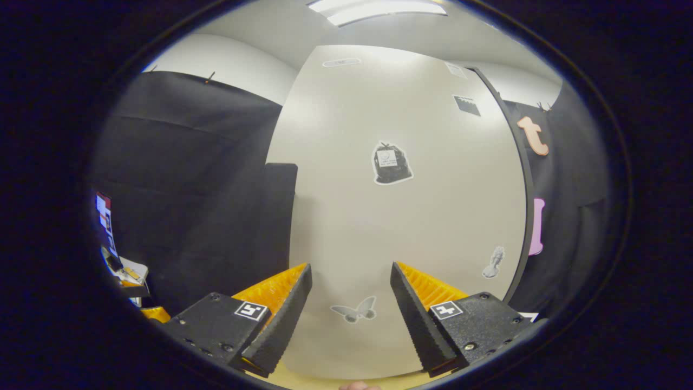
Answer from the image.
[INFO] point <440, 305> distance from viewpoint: 2.6 inches
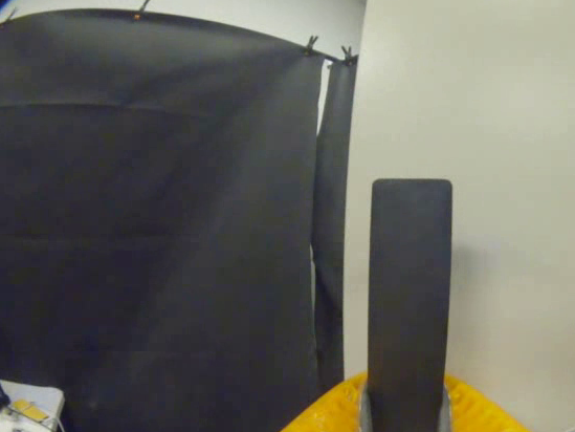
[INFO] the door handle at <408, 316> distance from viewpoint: 4.3 inches
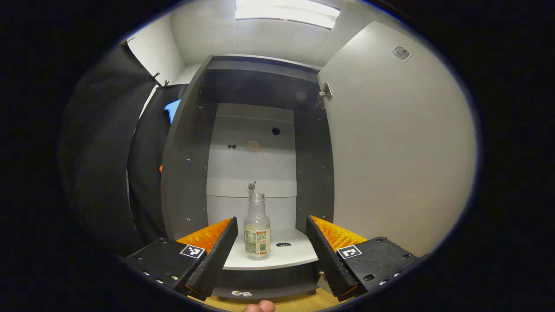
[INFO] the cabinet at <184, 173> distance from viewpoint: 10.3 inches
